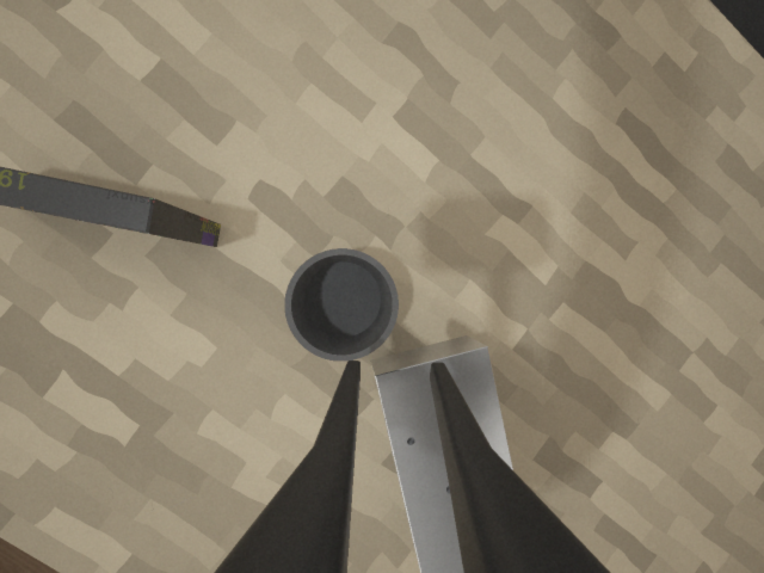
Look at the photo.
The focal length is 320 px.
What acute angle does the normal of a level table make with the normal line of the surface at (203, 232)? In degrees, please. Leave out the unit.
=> 90
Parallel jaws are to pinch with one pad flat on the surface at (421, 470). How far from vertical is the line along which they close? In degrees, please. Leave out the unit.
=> 0
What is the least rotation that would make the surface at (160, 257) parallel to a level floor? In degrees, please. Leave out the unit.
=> 0
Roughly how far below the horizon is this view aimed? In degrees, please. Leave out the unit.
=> 83
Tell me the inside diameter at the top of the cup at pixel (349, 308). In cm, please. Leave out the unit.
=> 5.1
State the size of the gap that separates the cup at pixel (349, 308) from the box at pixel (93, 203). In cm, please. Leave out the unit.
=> 5.4
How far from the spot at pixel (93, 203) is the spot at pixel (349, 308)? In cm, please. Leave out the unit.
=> 12.6
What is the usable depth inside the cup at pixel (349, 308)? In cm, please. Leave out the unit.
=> 3.5
